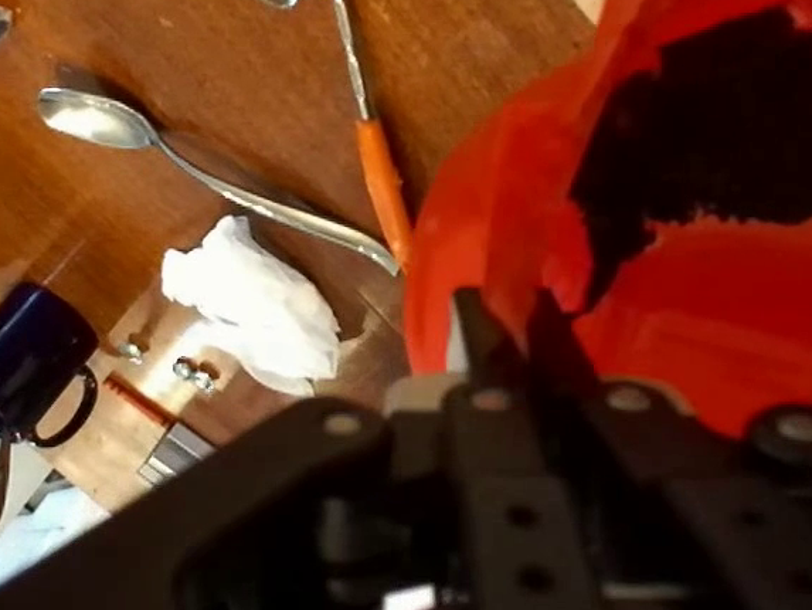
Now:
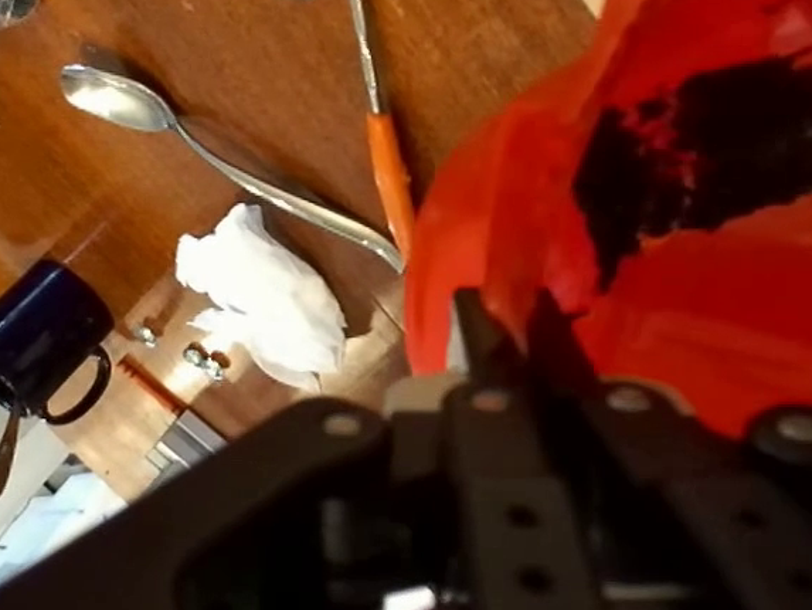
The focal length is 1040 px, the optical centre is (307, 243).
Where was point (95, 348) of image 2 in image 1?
[81, 368]
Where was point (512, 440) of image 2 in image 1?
on the gripper
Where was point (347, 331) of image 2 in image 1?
[341, 335]
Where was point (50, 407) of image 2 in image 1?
[39, 431]
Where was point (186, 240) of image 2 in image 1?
[171, 255]
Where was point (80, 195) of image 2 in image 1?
[58, 215]
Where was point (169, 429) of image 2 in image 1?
[159, 442]
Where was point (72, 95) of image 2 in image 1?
[51, 118]
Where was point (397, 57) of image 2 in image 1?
[384, 62]
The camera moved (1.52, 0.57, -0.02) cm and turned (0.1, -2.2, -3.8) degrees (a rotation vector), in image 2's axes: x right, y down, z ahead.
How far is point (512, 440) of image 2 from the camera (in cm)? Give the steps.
In image 1: it moves with the camera, so can't triangulate
Depth ≈ 11.7 cm
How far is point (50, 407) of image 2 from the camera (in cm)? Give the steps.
In image 1: (39, 431)
Lens distortion: small
Corrected for the turn = (39, 431) rotated by (-0.1, 2.2, 3.8) degrees = (69, 414)
Disparity in x = 69 − 50 = 19 px
Pixels from centre = 69 − 307 = -238 px
Depth = (focal length × move right − pixels from centre × move ahead) ÷ disparity = (1040 × 1.52 − (-238) × (-0.02)) ÷ 19 = (1580.8 − 4.76) ÷ 19 = 1576.04 ÷ 19 = 82.9 cm
